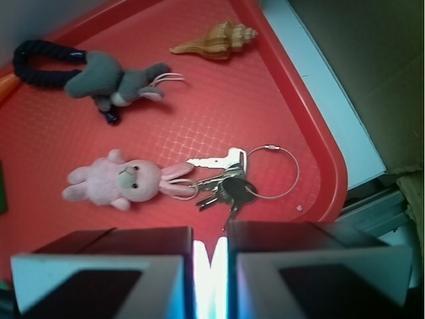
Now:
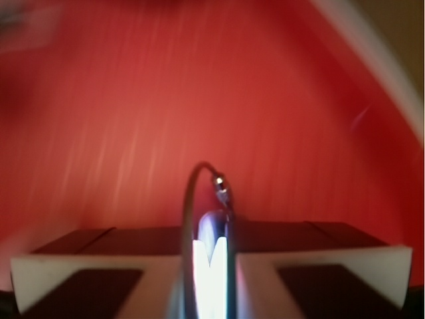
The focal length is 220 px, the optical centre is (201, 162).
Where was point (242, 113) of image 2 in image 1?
[250, 112]
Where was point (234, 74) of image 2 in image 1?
[249, 95]
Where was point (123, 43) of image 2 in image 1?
[205, 81]
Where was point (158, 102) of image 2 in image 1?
[217, 106]
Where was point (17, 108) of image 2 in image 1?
[165, 106]
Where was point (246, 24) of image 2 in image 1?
[258, 71]
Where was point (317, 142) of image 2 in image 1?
[282, 126]
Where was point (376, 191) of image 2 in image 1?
[309, 150]
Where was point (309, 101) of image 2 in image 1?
[282, 108]
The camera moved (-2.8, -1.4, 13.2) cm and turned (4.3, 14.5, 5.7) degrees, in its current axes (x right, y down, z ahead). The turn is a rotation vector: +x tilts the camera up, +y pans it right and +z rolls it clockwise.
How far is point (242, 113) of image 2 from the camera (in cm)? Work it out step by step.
Same point in image 1: (250, 112)
Lens distortion: small
With the camera's turn undone = (250, 112) rotated by (-4.3, -14.5, -5.7) degrees = (189, 128)
Disparity in x = 189 - 242 = -53 px
Pixels from centre = 189 - 201 = -12 px
Depth = (focal length * move right - pixels from centre * move ahead) / disparity = (220 * (-2.8) - (-12) * 13.2) / (-53) = (-616 - (-158.4)) / (-53) = -457.6 / (-53) = 8.6 cm
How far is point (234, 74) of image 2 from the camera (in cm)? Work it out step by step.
Same point in image 1: (249, 95)
Lens distortion: small
With the camera's turn undone = (249, 95) rotated by (-4.3, -14.5, -5.7) degrees = (186, 112)
Disparity in x = 186 - 234 = -48 px
Pixels from centre = 186 - 201 = -15 px
Depth = (focal length * move right - pixels from centre * move ahead) / disparity = (220 * (-2.8) - (-15) * 13.2) / (-48) = (-616 - (-198)) / (-48) = -418 / (-48) = 8.7 cm
